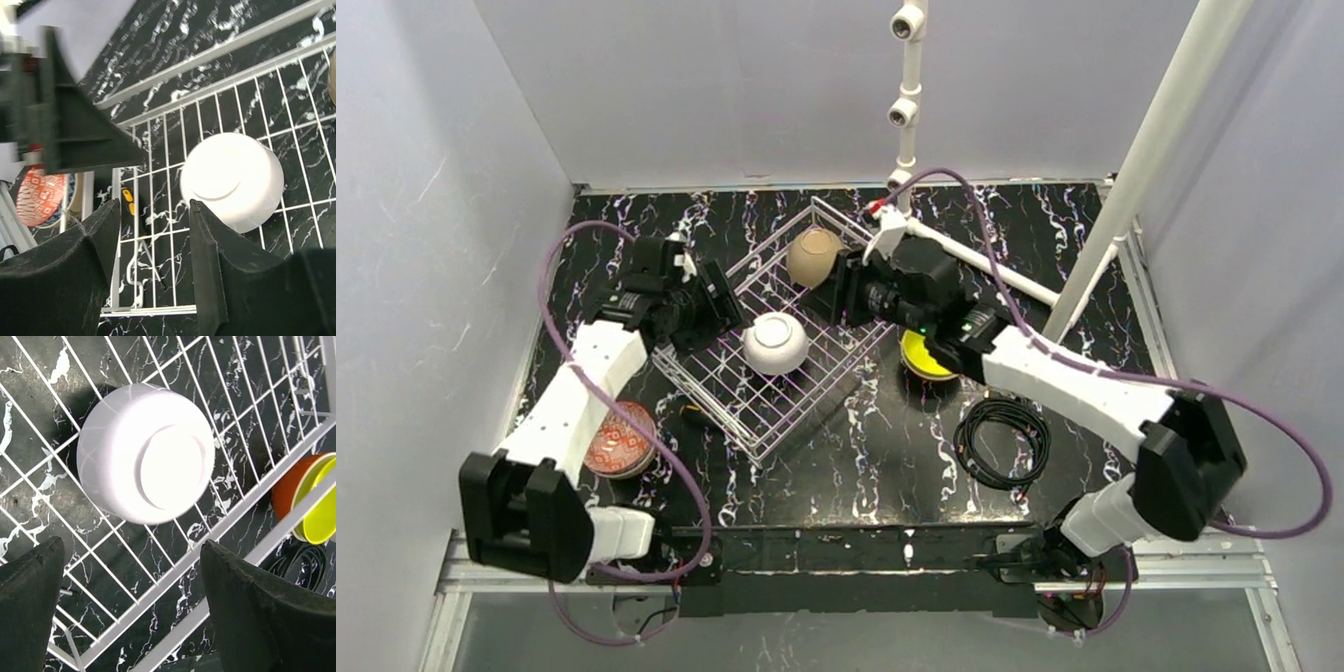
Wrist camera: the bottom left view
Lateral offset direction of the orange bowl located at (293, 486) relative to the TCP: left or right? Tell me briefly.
Going by the photo, right.
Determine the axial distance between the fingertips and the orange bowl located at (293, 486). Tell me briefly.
It's 6.7 in.
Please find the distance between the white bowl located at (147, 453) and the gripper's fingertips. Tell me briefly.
2.8 in, roughly.
